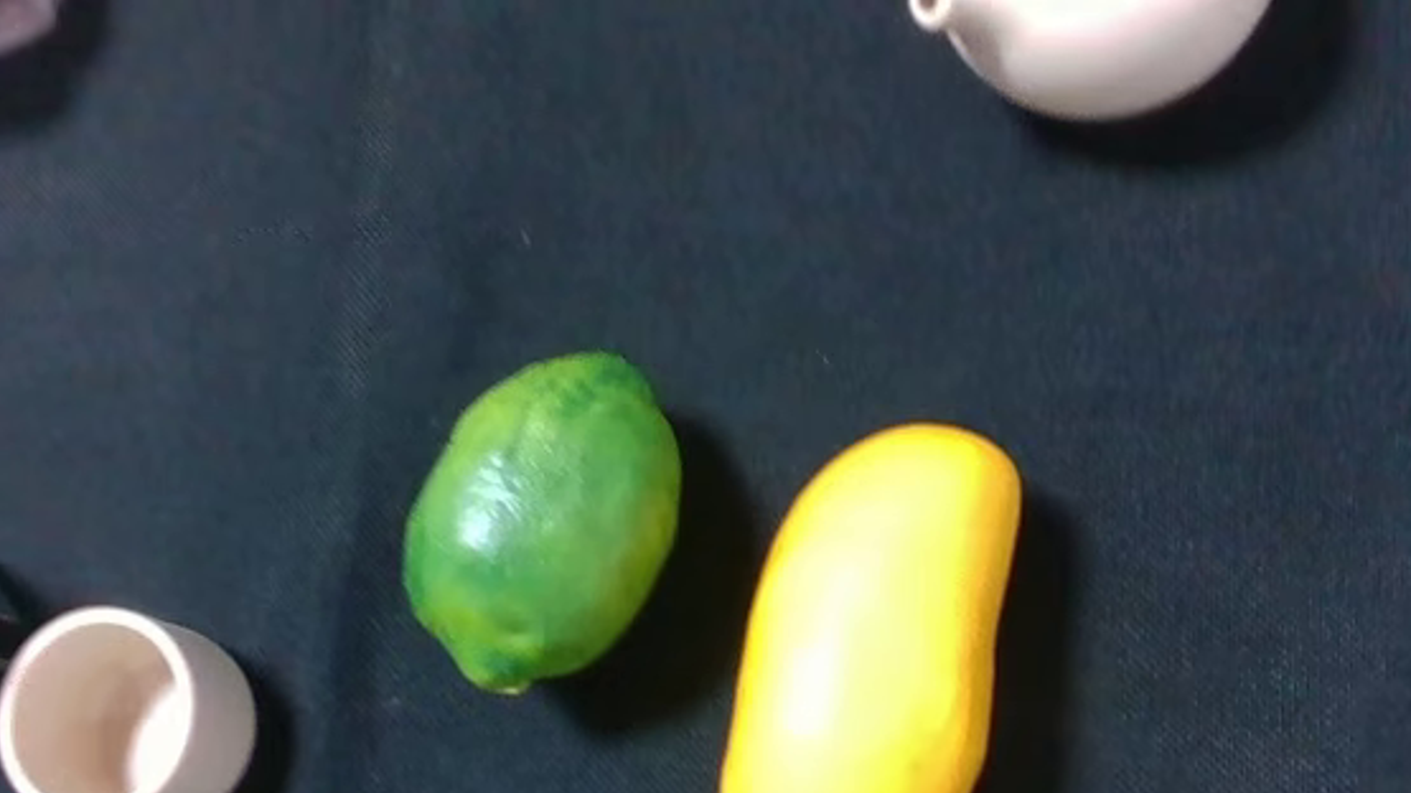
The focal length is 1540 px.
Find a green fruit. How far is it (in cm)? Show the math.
Position in the image: (545, 509)
Edge pixels: (465, 672), (629, 364)
Span in pixels = √((629 - 465)² + (672 - 364)²) = 349 px
Real span ≈ 8.7 cm
Depth = focal length · real span / span in pixels = 1540 · 8.7 / 349 = 38.4 cm
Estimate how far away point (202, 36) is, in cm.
46.9
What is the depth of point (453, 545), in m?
0.366
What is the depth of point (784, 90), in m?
0.433
